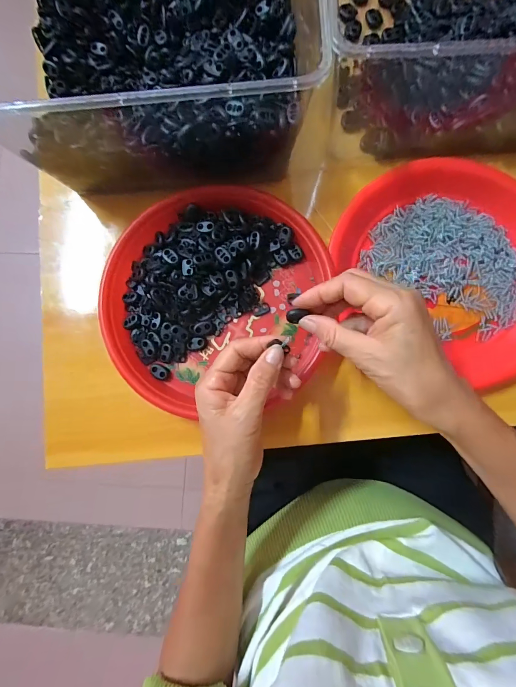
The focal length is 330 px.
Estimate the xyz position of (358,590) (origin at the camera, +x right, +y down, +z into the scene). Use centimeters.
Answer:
(8.1, 20.0, 26.8)

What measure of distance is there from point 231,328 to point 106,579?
825 mm

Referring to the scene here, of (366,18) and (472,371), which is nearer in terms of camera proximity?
(472,371)

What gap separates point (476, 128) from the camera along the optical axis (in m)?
0.333

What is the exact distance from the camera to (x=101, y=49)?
0.370 meters

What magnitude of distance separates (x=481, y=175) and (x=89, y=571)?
3.616 feet

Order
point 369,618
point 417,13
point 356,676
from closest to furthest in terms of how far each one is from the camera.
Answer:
point 356,676 → point 369,618 → point 417,13

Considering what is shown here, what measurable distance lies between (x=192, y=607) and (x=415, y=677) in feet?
0.575

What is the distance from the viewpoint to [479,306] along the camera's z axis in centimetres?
34.2

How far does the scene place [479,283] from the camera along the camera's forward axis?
34.6cm

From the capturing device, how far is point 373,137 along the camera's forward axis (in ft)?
1.190

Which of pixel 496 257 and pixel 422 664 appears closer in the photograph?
pixel 422 664

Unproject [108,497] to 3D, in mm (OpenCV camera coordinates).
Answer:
(-413, 427, 915)

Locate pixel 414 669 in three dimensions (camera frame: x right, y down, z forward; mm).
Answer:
(92, 192, 195)

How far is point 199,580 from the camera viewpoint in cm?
27.8

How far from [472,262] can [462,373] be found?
0.117 meters

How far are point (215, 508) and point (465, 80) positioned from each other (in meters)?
0.463

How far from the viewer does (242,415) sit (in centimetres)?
24.6

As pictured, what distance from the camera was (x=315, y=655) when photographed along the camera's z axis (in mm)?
205

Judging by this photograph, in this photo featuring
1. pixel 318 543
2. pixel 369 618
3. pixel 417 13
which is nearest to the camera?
pixel 369 618

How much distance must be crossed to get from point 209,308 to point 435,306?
0.236 metres

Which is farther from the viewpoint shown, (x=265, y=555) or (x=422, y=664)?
(x=265, y=555)

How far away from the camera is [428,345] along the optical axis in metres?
0.222
